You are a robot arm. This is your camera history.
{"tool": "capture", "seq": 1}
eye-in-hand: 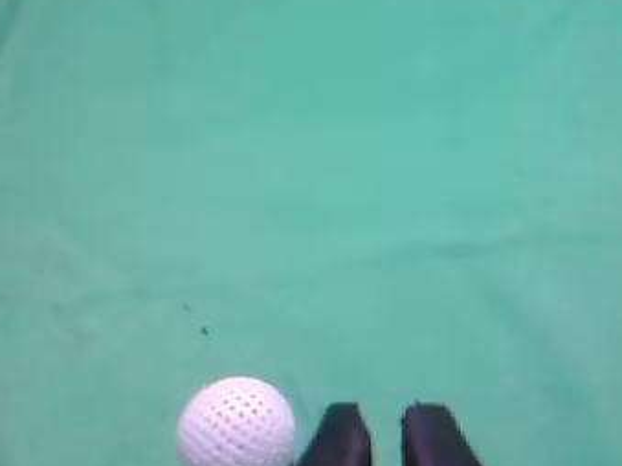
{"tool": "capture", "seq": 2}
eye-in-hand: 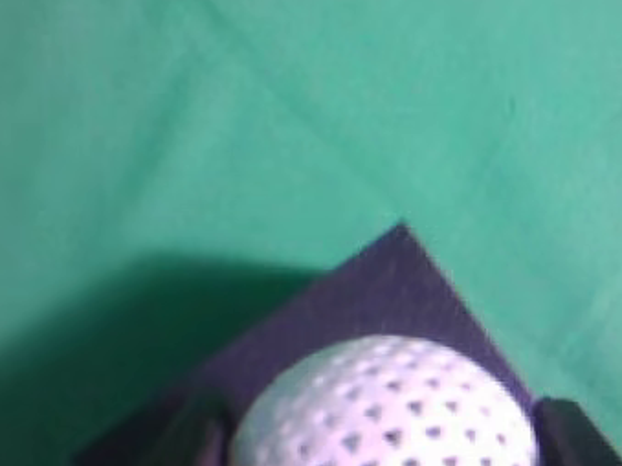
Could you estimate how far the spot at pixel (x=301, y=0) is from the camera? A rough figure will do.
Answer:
29 centimeters
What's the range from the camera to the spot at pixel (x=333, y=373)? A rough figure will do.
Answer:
11 centimeters
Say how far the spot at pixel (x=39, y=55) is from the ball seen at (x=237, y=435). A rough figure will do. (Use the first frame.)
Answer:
31 centimeters
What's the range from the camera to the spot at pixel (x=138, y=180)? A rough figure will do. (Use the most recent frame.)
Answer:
28 centimeters
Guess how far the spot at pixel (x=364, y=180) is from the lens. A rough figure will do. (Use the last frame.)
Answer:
28 centimeters
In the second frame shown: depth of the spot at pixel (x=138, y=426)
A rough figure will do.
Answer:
19 centimeters
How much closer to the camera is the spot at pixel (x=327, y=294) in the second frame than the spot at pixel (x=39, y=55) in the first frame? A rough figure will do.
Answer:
33 centimeters
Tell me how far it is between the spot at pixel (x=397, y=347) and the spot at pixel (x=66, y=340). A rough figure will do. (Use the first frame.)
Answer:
14 centimeters
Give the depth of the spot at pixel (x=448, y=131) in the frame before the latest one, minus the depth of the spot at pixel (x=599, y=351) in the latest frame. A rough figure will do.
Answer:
14 centimeters
